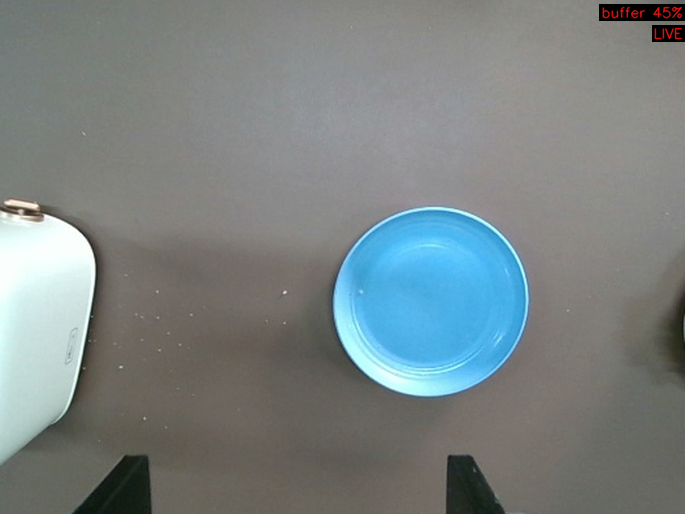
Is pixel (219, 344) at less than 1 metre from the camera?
Yep.

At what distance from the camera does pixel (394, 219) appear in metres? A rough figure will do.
0.51 metres.

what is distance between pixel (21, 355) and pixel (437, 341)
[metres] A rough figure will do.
0.39 metres.

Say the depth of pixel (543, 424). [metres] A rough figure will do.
0.56 metres.

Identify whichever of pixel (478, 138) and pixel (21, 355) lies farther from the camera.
Pixel (478, 138).

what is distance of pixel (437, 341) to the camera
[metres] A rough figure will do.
0.54 metres.

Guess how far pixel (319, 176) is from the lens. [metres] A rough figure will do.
0.52 metres.

